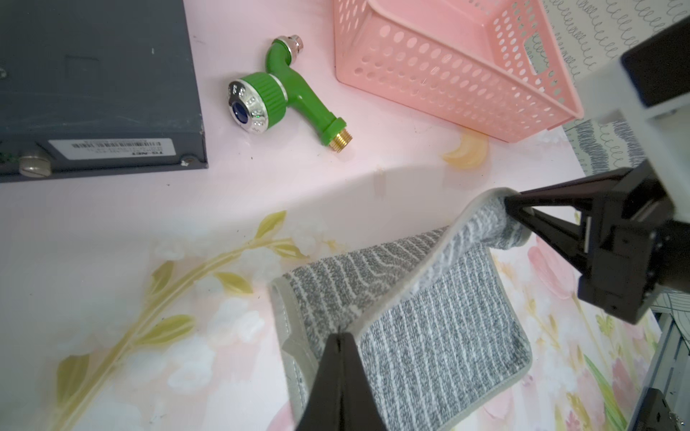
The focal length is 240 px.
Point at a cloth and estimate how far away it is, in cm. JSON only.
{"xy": [413, 327], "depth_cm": 21.1}
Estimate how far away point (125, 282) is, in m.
0.144
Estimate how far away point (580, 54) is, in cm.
50.0
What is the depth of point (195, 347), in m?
0.150
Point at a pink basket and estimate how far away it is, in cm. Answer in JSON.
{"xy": [439, 56], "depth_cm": 22.7}
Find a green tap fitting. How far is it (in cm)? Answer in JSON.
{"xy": [276, 88], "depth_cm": 18.3}
